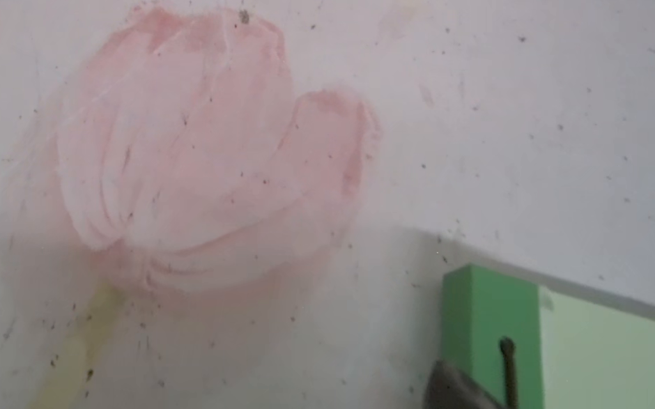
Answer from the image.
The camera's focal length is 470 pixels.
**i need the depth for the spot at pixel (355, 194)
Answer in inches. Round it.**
6 inches, roughly.

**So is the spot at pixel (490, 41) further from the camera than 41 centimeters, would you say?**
no

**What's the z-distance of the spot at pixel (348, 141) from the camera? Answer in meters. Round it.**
The depth is 0.17 meters.

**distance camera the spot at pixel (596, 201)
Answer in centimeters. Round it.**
Depth: 18 centimeters.

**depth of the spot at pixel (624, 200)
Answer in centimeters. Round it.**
Roughly 18 centimeters from the viewpoint.

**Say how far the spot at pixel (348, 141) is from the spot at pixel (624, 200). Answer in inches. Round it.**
About 3 inches.

